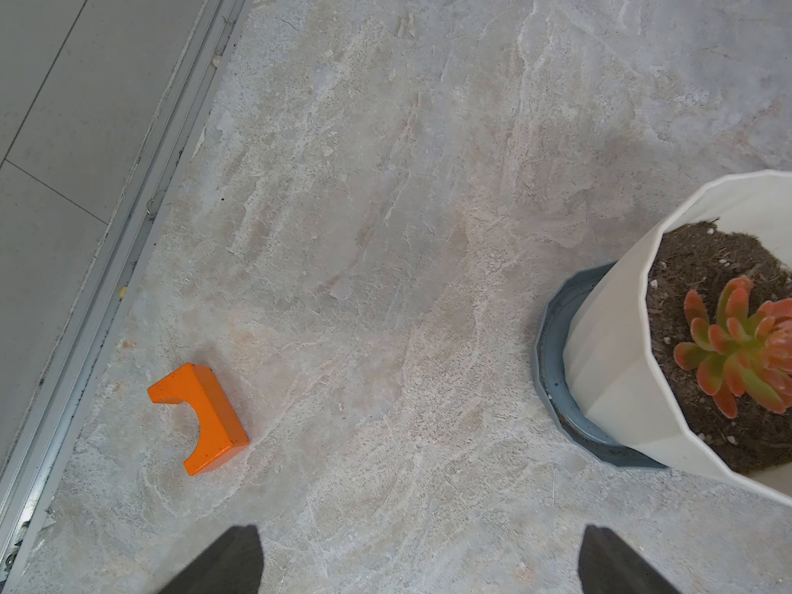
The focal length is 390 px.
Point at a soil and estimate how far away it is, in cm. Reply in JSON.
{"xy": [704, 258], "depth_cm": 21.7}
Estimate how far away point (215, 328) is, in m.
0.285
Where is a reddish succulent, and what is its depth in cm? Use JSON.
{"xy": [747, 352], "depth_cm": 19.0}
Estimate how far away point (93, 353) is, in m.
0.291
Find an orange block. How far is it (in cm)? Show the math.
Location: (193, 386)
Edges: (174, 371), (222, 463)
Apparent size = √((222 − 174)² + (463 − 371)²) = 104 px
Actual size ≈ 6.4 cm
Distance from the camera = focal length × actual size ÷ apparent size = 390 × 6.4 ÷ 104 = 24.0 cm
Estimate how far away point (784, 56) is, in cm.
35.5
